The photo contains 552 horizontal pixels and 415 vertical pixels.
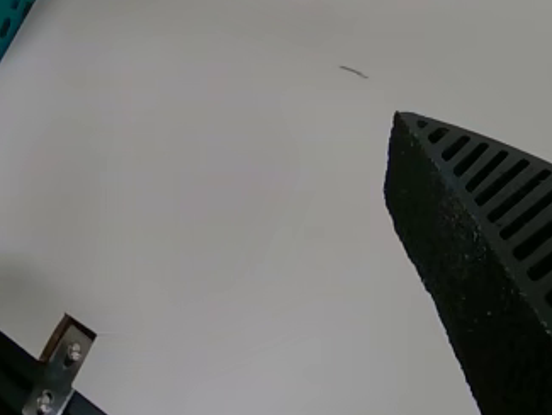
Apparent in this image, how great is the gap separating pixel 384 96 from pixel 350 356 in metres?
0.17

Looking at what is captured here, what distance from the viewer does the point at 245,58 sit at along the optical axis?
1.668 ft

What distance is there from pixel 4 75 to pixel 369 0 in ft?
1.23

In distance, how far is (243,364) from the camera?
43.1cm

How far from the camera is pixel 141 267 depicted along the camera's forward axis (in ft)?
1.60

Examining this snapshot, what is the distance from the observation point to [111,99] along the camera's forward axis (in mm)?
558

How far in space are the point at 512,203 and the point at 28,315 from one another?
0.49m

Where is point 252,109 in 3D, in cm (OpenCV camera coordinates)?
(-1.8, -7.2, 49.0)

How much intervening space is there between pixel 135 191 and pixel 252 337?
156 mm

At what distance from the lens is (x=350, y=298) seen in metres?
0.41

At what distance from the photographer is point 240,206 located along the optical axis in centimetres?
46.8

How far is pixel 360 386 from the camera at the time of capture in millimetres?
397

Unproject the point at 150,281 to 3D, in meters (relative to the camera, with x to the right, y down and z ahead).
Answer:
(-0.091, 0.053, 0.481)

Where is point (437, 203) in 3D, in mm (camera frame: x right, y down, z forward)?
(24, -1, 102)

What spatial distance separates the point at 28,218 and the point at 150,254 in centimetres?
13.8

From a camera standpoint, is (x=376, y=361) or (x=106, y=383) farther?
(x=106, y=383)

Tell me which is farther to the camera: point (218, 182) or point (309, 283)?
point (218, 182)

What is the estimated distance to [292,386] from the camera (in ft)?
1.36

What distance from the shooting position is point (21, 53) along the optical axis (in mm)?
635

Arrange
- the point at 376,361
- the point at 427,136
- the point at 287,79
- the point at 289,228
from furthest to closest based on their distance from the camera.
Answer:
the point at 287,79
the point at 289,228
the point at 376,361
the point at 427,136

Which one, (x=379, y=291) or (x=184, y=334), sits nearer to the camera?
(x=379, y=291)

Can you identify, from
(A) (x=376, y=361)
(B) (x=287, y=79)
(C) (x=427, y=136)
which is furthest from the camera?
(B) (x=287, y=79)

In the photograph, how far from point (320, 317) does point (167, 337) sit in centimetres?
11.1
